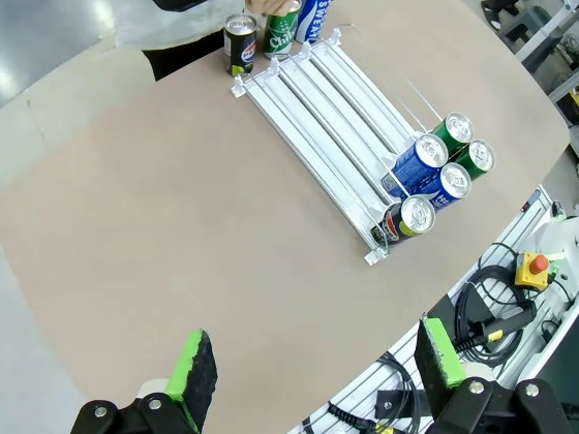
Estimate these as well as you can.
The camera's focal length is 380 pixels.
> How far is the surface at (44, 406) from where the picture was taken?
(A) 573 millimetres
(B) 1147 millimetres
B
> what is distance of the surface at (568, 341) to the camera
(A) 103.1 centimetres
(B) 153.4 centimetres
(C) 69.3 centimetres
C
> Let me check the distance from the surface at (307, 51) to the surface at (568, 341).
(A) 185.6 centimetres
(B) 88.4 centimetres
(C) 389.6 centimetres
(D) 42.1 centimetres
B
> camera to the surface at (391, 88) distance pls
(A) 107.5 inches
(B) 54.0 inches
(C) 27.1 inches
C
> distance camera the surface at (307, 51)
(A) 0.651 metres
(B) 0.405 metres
A
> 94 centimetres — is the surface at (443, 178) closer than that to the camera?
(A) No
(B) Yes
B
